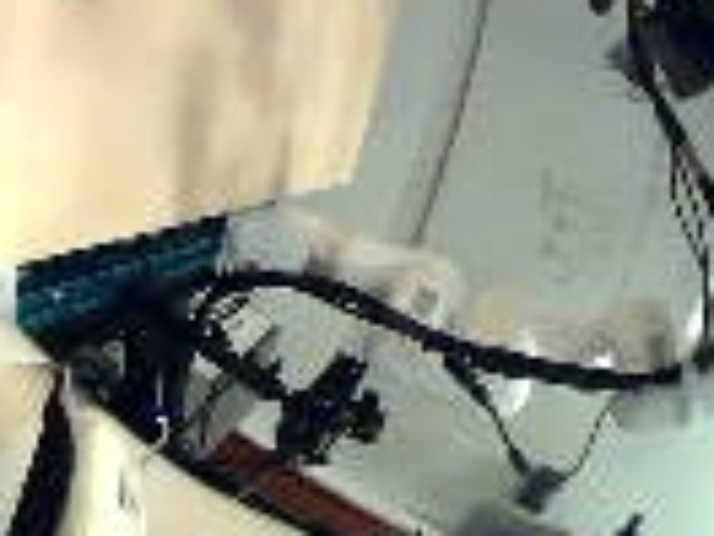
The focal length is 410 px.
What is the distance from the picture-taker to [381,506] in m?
1.659

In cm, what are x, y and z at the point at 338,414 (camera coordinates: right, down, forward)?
(-1.0, 11.9, 34.1)

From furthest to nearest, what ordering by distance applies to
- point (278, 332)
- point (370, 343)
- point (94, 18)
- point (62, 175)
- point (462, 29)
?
1. point (278, 332)
2. point (462, 29)
3. point (370, 343)
4. point (62, 175)
5. point (94, 18)

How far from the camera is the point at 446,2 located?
1.139 m

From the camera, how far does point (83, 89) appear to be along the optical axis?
0.204 m

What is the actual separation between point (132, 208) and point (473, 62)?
1.182 meters

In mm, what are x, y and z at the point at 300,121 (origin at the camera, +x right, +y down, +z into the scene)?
(-71, -201, 549)

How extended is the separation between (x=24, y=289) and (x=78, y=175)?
0.126 m

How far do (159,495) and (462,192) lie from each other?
127.1cm

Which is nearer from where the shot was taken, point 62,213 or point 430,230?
point 62,213

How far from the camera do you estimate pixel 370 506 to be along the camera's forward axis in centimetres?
163.7

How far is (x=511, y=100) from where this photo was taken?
3.920 ft

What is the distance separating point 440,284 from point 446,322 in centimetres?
5.2

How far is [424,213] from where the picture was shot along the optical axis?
136.5 cm

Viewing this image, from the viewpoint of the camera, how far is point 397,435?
158.2cm

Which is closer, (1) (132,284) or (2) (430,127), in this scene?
(1) (132,284)

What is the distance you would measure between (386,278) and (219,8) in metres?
0.369

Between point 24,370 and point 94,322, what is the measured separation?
241 millimetres

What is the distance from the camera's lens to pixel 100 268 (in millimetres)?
351

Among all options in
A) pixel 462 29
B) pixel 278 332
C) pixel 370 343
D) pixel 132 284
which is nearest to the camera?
pixel 132 284

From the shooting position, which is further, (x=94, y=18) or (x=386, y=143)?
(x=386, y=143)

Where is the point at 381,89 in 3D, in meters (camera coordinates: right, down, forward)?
(0.102, -0.552, 1.260)

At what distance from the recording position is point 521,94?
118.4 centimetres
